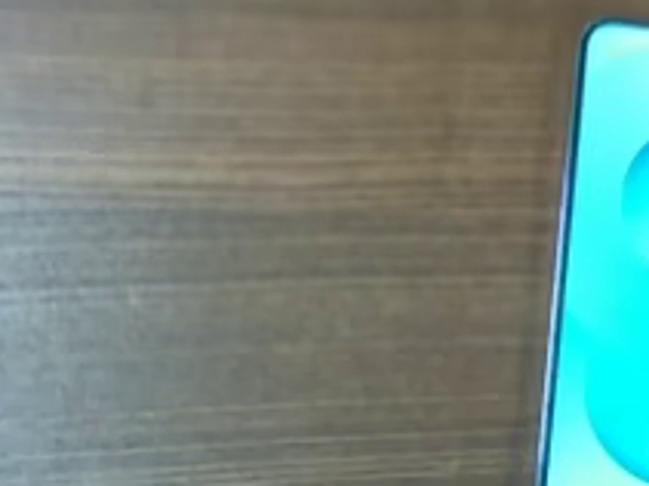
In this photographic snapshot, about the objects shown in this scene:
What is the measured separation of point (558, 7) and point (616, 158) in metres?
0.045

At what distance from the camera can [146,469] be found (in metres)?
0.253

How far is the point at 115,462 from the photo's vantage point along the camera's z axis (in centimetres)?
25.4

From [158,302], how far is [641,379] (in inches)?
4.79

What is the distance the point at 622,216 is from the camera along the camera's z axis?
25.0 centimetres

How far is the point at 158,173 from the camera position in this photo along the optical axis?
10.42 inches

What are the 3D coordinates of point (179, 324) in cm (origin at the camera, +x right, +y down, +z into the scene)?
(-3.4, 2.0, 25.8)

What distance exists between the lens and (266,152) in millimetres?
264

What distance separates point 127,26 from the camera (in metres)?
0.271

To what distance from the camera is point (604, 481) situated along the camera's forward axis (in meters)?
0.240

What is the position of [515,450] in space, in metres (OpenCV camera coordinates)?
(0.048, 0.053, 0.249)

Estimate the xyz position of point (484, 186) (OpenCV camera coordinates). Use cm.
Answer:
(4.2, -1.5, 26.0)

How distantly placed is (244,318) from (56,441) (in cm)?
5.3

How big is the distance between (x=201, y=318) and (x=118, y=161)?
4.4 centimetres

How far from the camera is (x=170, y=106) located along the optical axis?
0.268m

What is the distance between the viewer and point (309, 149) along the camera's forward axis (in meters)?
0.264
